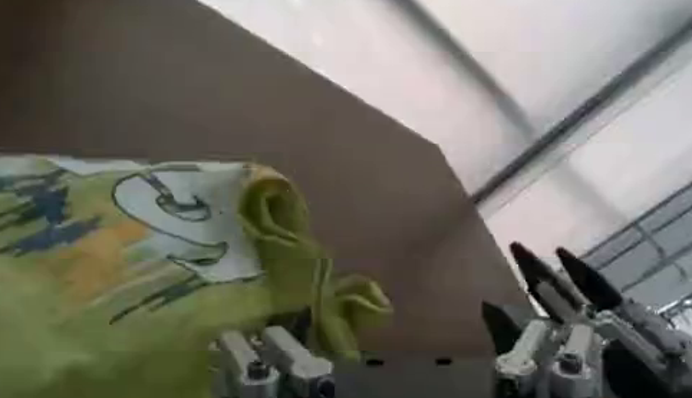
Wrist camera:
1. Who is nearer to the camera, the point at (297, 49) or the point at (418, 95)?
the point at (297, 49)
2. Depth of the point at (507, 168) from the viewer?
130.3 cm
3. How far back from the lens is the point at (106, 38)?
39.2 cm
